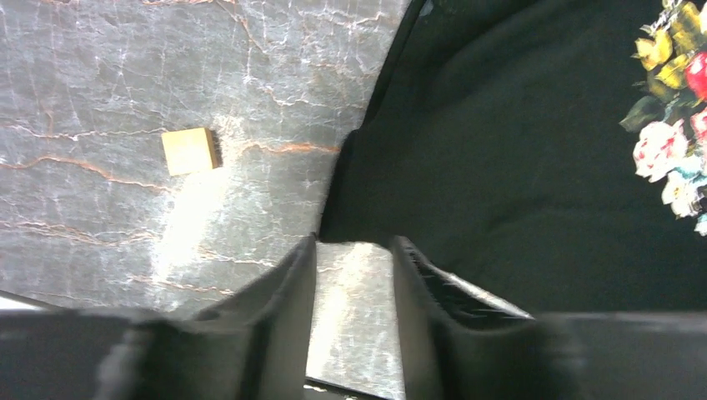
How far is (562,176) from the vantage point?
293 mm

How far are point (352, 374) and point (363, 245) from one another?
0.335 ft

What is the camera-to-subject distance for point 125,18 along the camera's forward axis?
213 millimetres

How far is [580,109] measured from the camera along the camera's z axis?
0.289m

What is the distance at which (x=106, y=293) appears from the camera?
0.230 meters

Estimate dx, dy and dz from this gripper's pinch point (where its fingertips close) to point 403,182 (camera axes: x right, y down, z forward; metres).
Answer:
(0.034, -0.032, 0.111)

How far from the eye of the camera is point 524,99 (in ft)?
0.899

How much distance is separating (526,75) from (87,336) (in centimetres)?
30.1

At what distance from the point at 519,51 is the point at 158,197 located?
0.273 m

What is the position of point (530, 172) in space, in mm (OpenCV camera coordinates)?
(136, -23, 285)

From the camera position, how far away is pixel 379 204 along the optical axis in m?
0.258

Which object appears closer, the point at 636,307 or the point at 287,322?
the point at 287,322

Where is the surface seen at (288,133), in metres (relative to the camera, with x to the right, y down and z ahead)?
(-0.047, -0.045, 0.242)

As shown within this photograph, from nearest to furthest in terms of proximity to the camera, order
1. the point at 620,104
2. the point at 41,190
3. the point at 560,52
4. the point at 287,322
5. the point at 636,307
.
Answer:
the point at 287,322 < the point at 41,190 < the point at 560,52 < the point at 620,104 < the point at 636,307

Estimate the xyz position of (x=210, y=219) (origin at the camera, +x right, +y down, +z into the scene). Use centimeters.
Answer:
(-9.8, 1.2, 23.8)

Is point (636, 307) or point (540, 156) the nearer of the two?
point (540, 156)

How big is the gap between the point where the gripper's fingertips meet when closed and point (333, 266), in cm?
11.7

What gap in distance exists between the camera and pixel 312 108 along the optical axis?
24.4 centimetres

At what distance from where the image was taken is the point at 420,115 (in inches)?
10.14

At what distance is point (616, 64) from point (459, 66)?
142 mm

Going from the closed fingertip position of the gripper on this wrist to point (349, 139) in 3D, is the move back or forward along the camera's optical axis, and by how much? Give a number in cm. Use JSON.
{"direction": "forward", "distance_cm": 10.2}

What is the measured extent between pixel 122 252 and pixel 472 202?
0.804 ft

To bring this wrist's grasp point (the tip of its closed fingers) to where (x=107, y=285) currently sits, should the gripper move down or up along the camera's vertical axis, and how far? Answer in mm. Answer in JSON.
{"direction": "down", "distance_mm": 35}

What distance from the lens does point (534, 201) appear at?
289mm

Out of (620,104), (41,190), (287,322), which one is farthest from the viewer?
(620,104)

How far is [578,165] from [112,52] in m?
0.344

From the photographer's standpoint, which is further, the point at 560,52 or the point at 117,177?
the point at 560,52
